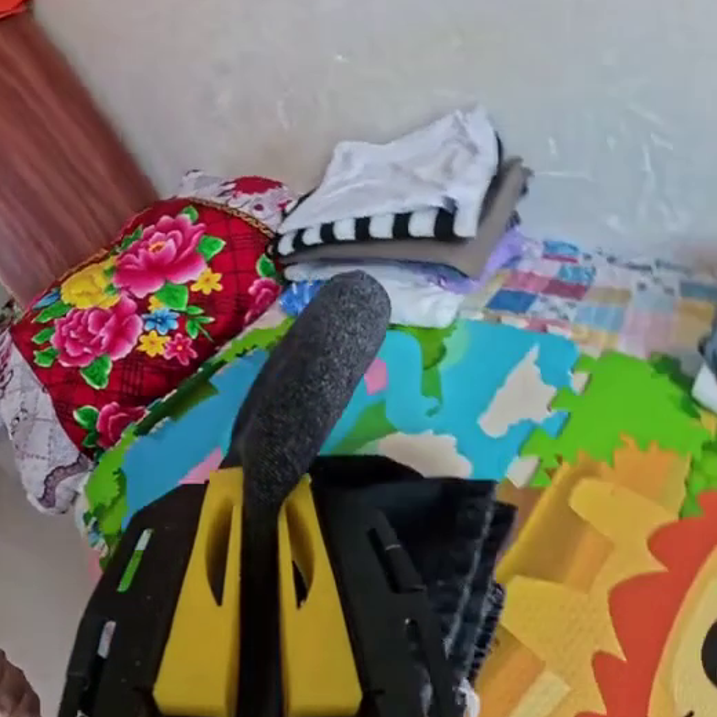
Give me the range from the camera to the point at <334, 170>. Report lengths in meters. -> 0.763 meters
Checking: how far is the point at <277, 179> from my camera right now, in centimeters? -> 103.6 centimeters
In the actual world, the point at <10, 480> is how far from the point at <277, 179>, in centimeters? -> 350.8 centimeters
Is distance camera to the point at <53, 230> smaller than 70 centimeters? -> no
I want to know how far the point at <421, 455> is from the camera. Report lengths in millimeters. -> 421 millimeters
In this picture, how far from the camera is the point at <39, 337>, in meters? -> 0.734 meters
